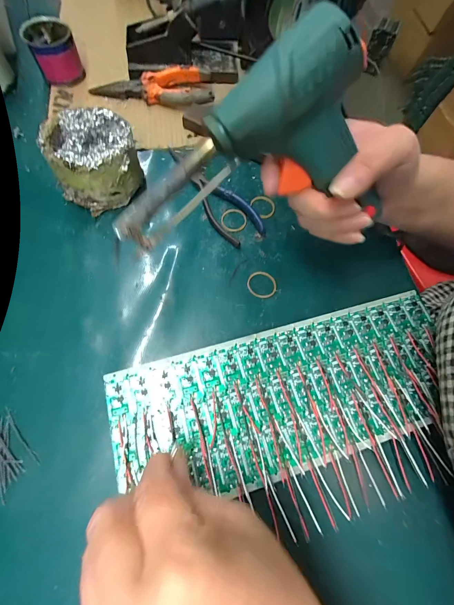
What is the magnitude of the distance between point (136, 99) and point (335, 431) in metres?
0.450

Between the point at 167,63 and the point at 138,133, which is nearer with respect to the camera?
the point at 138,133

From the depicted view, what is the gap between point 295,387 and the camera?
0.779ft

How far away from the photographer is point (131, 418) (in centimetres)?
21.9

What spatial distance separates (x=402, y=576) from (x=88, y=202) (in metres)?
0.433

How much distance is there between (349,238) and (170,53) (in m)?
0.362

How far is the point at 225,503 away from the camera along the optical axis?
140 millimetres

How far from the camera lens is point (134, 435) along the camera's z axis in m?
0.214

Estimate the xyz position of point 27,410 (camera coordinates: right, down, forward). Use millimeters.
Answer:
(-165, 89, 226)

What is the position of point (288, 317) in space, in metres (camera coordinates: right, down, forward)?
(0.062, 0.015, 0.273)

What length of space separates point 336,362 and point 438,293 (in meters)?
0.229

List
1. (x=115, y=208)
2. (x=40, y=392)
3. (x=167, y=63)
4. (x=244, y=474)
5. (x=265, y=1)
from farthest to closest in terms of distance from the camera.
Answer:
1. (x=167, y=63)
2. (x=265, y=1)
3. (x=115, y=208)
4. (x=40, y=392)
5. (x=244, y=474)

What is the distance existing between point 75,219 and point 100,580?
0.974 ft

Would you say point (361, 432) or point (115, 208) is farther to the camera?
point (115, 208)

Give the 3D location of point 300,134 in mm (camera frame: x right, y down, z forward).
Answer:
(45, -103, 167)

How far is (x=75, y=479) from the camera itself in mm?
212

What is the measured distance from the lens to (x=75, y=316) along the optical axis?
25.8 centimetres

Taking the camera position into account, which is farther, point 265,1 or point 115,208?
point 265,1

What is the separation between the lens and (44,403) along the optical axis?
0.230 meters

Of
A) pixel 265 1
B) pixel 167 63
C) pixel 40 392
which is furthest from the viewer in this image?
pixel 167 63

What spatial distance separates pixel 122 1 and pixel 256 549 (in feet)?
2.236

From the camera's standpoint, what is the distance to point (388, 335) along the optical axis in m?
0.260

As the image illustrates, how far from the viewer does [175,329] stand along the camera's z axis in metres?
0.260
